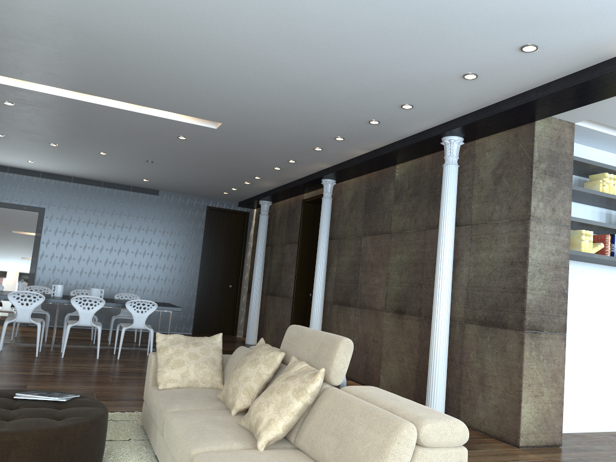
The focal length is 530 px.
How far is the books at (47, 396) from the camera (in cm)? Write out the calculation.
Edge pixels: (15, 393), (79, 396)
True span ≈ 40.0 cm
Apparent span = √((79 − 15)² + (396 − 393)²) = 64 px
Distance = focal length × true span / apparent span = 530 × 40.0 / 64 = 331.2 cm
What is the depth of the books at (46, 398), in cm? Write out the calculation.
Edge pixels: (14, 396), (75, 397)
True span ≈ 37.5 cm
Apparent span = √((75 − 14)² + (397 − 396)²) = 61 px
Distance = focal length × true span / apparent span = 530 × 37.5 / 61 = 325.8 cm
